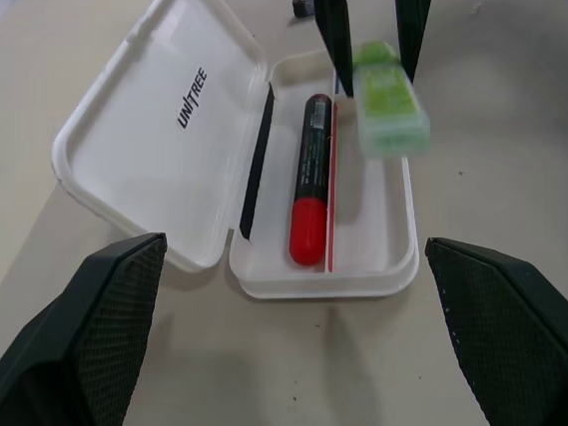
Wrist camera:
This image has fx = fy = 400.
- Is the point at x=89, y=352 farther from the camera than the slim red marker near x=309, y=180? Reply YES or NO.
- NO
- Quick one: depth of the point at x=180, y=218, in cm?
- I'd say 17cm.
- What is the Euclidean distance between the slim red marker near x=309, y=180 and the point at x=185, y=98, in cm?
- 8cm
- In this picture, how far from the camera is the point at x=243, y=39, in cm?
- Depth: 27cm.
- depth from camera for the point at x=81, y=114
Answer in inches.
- The camera is 6in from the point at x=81, y=114.
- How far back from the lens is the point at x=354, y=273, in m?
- That's 0.16m.
